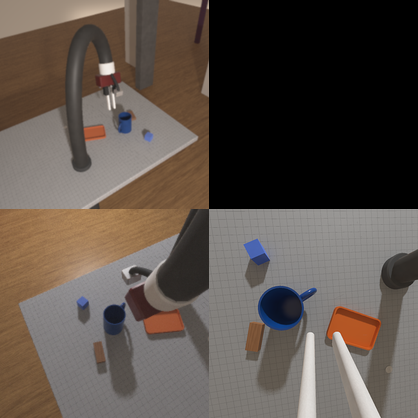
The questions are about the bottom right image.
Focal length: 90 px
[request] For a student exercise: find the displacement, in the gripper frame, from the fingertips to the coin at column 388, row 369.
(A) left: 21 cm; up: 19 cm; forward: 11 cm (B) left: 21 cm; down: 19 cm; forward: 11 cm (C) right: 21 cm; down: 19 cm; forward: 11 cm (D) right: 21 cm; up: 19 cm; forward: 11 cm
[reply] (C) right: 21 cm; down: 19 cm; forward: 11 cm
[request] How should I move, left or right, to get my gripper in line with the mug at column 282, row 306?
(A) left (B) right
[reply] (A) left
[request] Tell me the sideways offset of the tray at column 354, row 327 relative to the end effector.
(A) left: 10 cm (B) right: 10 cm
[reply] (B) right: 10 cm
[request] Which direction and how far sideways to align the fingertips with the block at column 255, row 336?
(A) right: 15 cm (B) left: 15 cm
[reply] (B) left: 15 cm
[request] How far does the hand need to go straight ahead to be even with the tray at column 354, row 327?
(A) 9 cm (B) 21 cm (C) 6 cm (D) 14 cm
[reply] (D) 14 cm
